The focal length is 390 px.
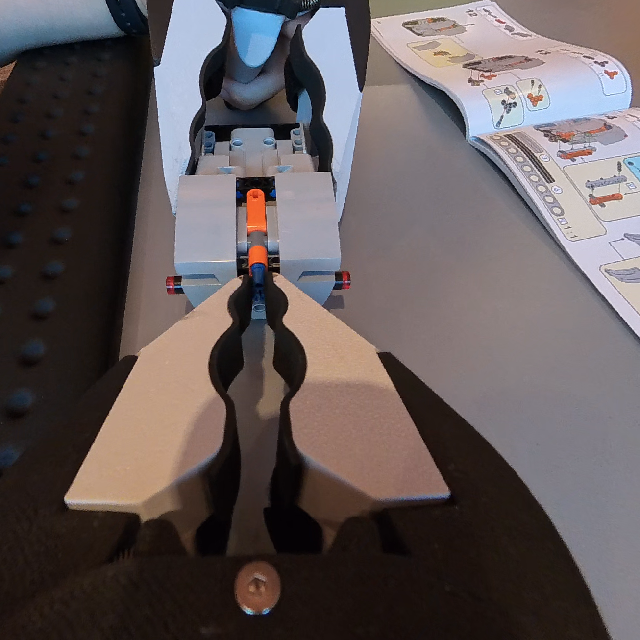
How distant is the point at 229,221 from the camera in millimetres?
152

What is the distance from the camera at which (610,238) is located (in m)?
0.239

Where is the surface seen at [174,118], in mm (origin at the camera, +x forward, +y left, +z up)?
(167, 66, 90)

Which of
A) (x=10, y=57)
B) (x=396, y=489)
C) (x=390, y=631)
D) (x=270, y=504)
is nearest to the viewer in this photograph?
(x=390, y=631)

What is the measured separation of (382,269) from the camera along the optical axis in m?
0.215

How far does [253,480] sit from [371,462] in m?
0.097

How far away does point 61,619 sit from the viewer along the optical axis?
4.4cm

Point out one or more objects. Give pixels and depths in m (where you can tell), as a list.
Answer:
- open instruction booklet (588, 168): 0.261 m
- small dark blue pin (258, 284)

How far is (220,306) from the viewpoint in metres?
0.112

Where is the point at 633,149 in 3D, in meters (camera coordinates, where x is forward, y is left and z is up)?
(0.274, -0.190, 0.106)

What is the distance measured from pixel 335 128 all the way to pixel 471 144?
12.6cm

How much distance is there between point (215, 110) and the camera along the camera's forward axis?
279 millimetres

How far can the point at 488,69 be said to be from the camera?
0.303 m

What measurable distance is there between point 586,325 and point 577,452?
0.213ft

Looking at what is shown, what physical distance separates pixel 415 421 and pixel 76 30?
35.2 centimetres

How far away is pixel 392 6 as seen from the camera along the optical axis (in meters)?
0.382

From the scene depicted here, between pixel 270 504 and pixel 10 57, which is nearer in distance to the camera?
pixel 270 504
